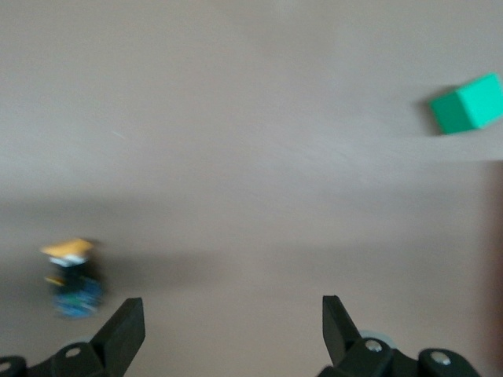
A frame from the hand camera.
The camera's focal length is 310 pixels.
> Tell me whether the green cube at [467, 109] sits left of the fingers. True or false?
False
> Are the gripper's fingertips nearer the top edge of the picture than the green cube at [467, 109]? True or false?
False
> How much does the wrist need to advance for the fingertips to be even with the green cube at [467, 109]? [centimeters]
~18.7 centimeters
